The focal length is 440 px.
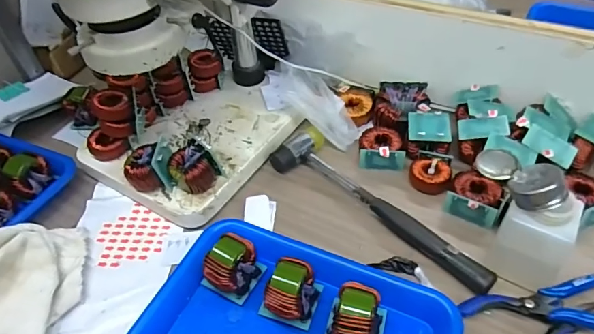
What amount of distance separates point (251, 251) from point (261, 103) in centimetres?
23.4

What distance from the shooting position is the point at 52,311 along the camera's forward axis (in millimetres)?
398

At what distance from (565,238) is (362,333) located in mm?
174

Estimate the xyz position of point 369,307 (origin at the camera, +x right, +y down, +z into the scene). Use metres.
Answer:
(0.057, 0.109, 0.345)

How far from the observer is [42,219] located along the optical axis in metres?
0.486

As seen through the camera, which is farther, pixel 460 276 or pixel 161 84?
pixel 161 84

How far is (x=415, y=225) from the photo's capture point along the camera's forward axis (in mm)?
440

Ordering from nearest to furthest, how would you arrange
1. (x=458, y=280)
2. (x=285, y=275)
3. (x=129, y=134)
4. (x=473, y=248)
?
1. (x=285, y=275)
2. (x=458, y=280)
3. (x=473, y=248)
4. (x=129, y=134)

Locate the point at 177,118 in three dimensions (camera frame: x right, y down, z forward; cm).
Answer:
(-15.3, -6.2, 56.3)

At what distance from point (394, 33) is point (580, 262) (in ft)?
1.168

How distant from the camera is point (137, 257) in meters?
0.452

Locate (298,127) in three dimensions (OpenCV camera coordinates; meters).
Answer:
(0.001, -0.050, 0.564)

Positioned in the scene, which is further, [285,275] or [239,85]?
[239,85]

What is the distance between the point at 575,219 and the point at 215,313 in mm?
314

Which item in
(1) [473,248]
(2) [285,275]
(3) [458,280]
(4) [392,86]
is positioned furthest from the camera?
(4) [392,86]

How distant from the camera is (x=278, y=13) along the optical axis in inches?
23.70

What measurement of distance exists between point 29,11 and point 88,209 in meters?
0.345

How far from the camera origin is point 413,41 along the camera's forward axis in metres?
0.607

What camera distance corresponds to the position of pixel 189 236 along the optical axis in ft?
1.529

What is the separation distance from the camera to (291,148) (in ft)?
1.673

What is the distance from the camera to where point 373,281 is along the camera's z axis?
1.305 ft

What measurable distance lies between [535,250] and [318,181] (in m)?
0.231

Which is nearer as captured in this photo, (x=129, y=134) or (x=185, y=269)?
(x=185, y=269)
